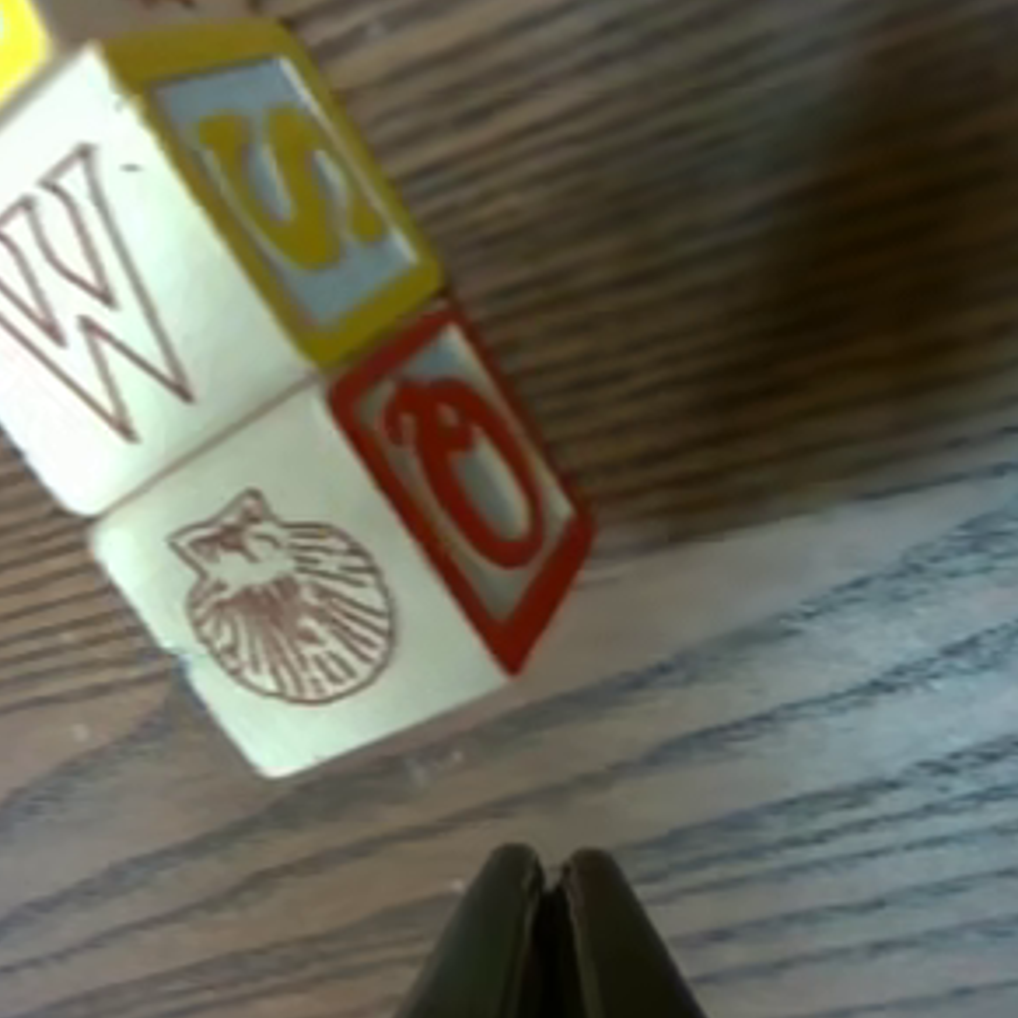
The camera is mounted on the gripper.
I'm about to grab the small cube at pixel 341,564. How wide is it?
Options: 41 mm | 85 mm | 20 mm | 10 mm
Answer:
41 mm
